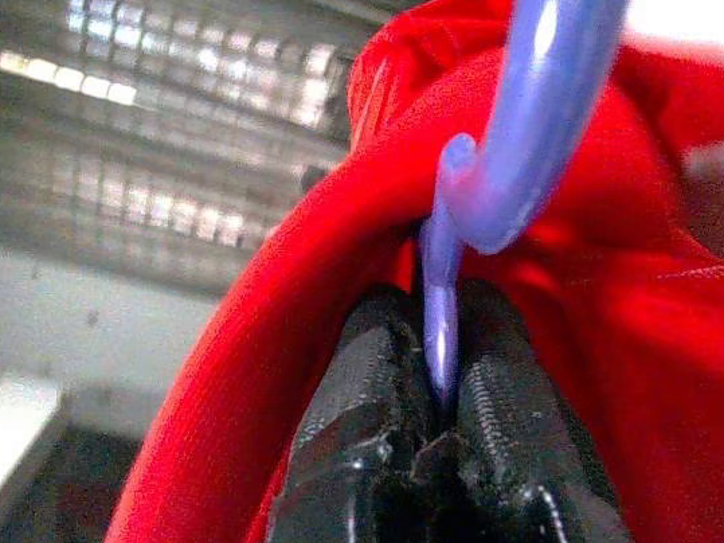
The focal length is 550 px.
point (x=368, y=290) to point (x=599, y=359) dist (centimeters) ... 4.9
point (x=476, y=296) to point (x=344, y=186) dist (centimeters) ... 2.7
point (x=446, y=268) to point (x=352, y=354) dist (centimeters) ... 1.7
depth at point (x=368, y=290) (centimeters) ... 8.6
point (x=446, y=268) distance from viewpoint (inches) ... 2.8
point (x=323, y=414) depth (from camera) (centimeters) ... 6.4
